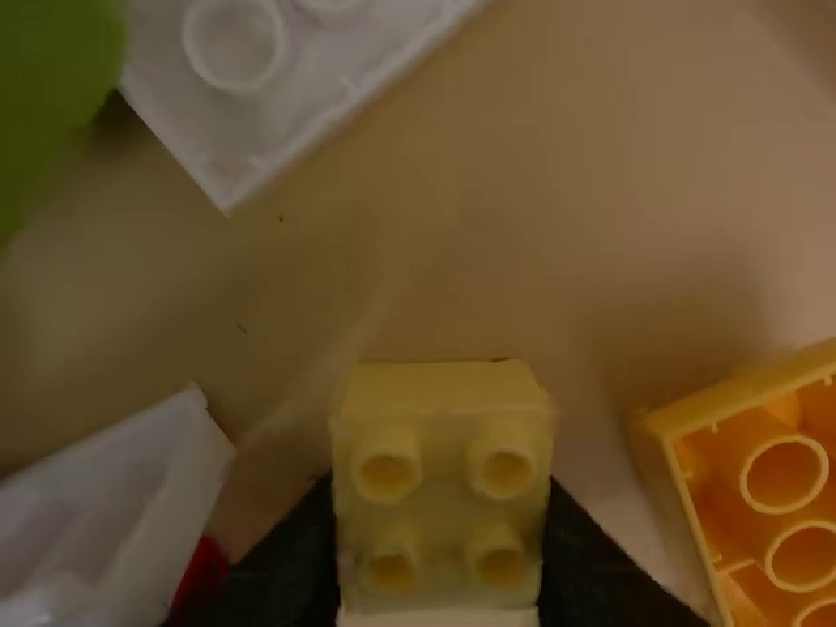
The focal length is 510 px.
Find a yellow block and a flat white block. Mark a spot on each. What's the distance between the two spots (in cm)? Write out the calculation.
Yellow block: at (442, 478), depth ~ 7.5 cm
Flat white block: at (294, 79), depth ~ 6.7 cm
Gap in the image plane ~ 5.9 cm
Depth gap = 7.5 - 6.7 = 0.8 cm
Straight-line distance = sqrt(gap in the image plane**2 + depth gap**2) = sqrt(5.9**2 + 0.8**2) = 6.0 cm
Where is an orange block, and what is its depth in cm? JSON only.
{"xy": [784, 483], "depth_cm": 7.7}
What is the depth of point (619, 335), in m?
0.090
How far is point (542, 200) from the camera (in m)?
0.083
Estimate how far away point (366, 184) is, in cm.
8.1
